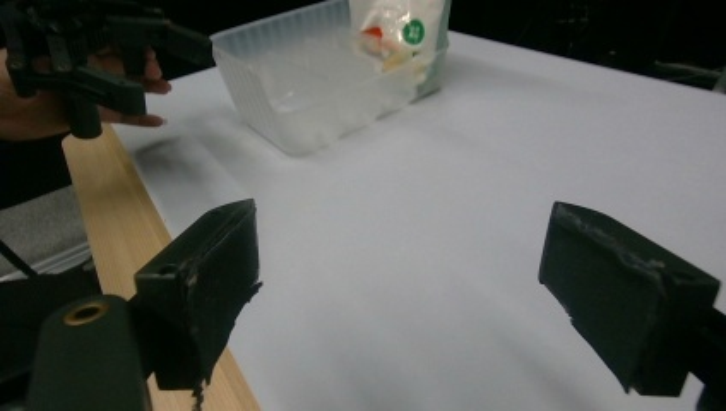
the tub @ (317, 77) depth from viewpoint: 354 millimeters.
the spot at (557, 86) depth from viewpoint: 422 millimeters.
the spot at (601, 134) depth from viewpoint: 343 millimeters.
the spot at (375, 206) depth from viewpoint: 299 millimeters.
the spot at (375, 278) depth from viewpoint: 246 millimeters.
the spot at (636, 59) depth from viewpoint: 1699 millimeters.
